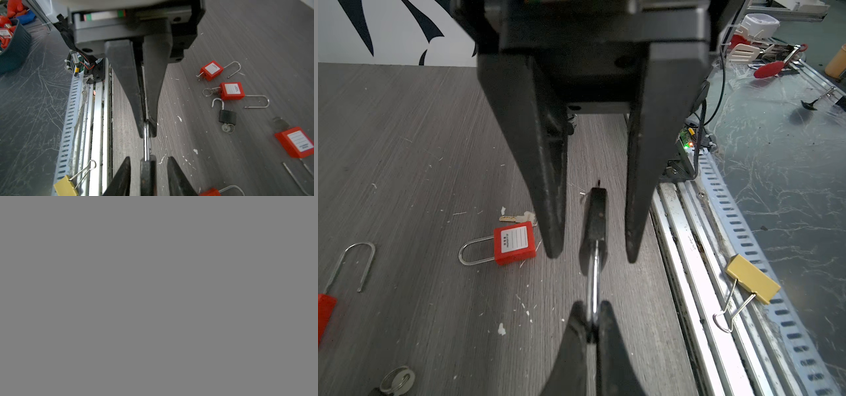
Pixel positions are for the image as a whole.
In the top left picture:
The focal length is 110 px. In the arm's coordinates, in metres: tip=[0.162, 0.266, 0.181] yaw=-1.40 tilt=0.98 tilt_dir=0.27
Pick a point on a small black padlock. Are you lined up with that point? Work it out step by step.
Small black padlock: pixel (227, 117)
Going straight down, the gripper lands at: (148, 161)
Error right in the image ≈ 0.162 m
Error up in the image ≈ 0.086 m
Image right, in the arm's axes = (cos(yaw), sin(yaw)) = (cos(-1.40), sin(-1.40)) = (0.170, -0.985)
Image up, in the arm's axes = (-sin(yaw), cos(yaw)) = (0.985, 0.170)
Move = error right × image right + error up × image up = 0.162 × (0.170, -0.985) + 0.086 × (0.985, 0.170) = (0.112, -0.145) m
Target = tip + move = (0.162, 0.266) + (0.112, -0.145) = (0.274, 0.121) m
Length of the move = √(0.112² + (-0.145)²) = 0.183 m
Lined up (within 0.02 m)? 0.183 ≥ 0.02, so no
